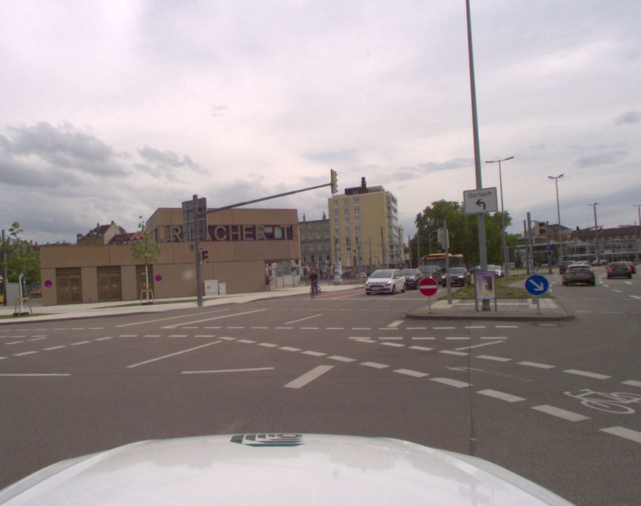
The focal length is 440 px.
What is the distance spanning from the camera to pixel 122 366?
7.05 meters

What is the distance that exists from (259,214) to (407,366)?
33881mm

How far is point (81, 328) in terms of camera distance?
514 inches

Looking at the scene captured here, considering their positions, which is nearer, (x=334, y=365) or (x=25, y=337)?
(x=334, y=365)

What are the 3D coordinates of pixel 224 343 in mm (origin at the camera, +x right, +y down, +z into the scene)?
(-2149, 1951, 9298)

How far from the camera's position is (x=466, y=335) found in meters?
10.4

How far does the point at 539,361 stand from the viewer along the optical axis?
736 centimetres

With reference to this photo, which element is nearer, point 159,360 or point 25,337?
point 159,360

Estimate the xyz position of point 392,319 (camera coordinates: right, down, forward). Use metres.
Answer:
(2.09, 2.04, 13.98)

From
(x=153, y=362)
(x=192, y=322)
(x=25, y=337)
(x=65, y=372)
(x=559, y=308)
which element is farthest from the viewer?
(x=559, y=308)

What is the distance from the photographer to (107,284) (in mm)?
33157

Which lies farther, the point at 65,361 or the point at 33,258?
the point at 33,258

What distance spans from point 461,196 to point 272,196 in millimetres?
10172

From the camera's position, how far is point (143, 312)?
1962 cm

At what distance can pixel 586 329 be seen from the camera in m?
10.8

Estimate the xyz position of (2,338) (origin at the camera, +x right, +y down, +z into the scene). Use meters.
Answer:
(-8.69, 2.30, 10.81)

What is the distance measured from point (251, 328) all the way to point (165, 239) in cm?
2610

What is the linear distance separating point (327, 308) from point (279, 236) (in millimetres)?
23053

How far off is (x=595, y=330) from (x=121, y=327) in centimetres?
1234

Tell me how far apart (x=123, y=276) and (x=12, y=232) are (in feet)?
33.0

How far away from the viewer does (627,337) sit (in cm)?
970

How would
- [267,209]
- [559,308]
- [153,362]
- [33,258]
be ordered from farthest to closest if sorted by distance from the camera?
[267,209] > [33,258] > [559,308] > [153,362]

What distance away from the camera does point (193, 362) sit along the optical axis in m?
7.30
